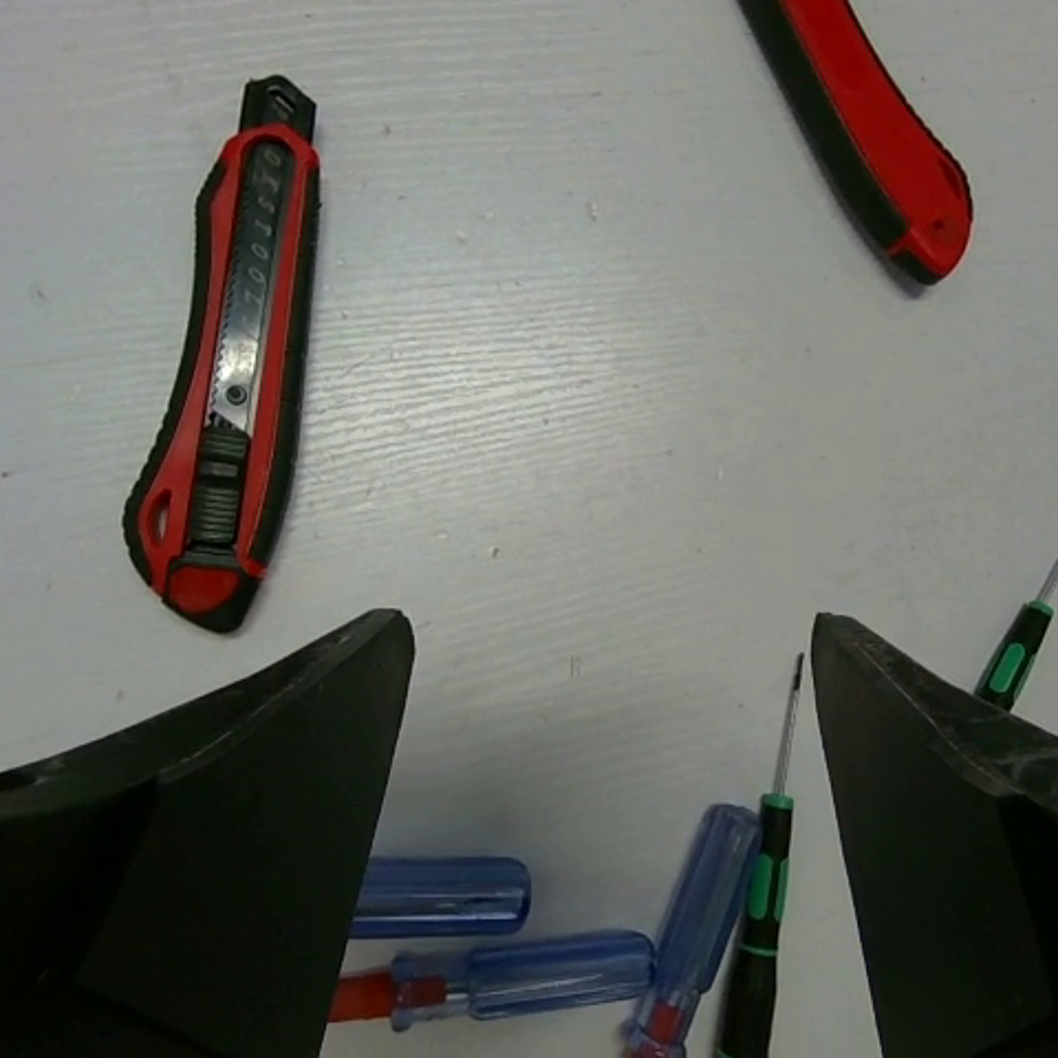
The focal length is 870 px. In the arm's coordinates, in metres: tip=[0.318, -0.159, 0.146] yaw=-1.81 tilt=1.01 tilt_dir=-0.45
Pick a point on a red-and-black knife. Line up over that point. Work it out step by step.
Red-and-black knife: at (225, 375)
Going straight down, the gripper lands at: (493, 626)
Error right in the picture ≈ -0.079 m
Error up in the picture ≈ 0.070 m
Picture right, in the arm's axes = (cos(yaw), sin(yaw)) = (cos(-1.81), sin(-1.81)) = (-0.237, -0.972)
Picture up, in the arm's axes = (-sin(yaw), cos(yaw)) = (0.972, -0.237)
Move = error right * picture right + error up * picture up = -0.079 * (-0.237, -0.972) + 0.070 * (0.972, -0.237) = (0.087, 0.060) m
Goal = tip + move = (0.318, -0.159) + (0.087, 0.060) = (0.405, -0.099) m
Distance to move = sqrt(0.087^2 + 0.060^2) = 0.106 m
Already lined up (within 0.02 m)? 0.106 >= 0.02, so no
